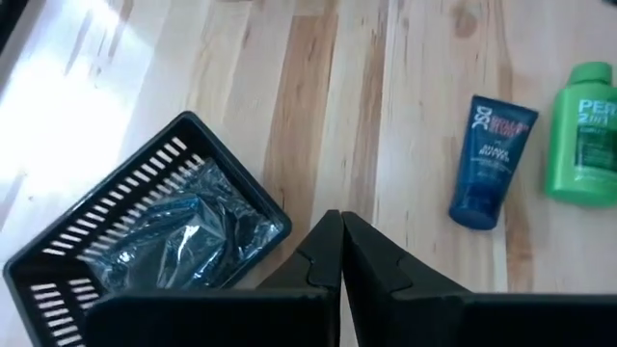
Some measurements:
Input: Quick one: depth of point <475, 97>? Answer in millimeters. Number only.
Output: 242
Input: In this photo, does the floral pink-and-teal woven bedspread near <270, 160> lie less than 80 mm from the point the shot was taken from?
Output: Not found
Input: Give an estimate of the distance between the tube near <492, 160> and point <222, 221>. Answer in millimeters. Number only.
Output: 185
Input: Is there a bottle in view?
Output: Yes
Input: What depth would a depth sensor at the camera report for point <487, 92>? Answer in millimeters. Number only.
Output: 244
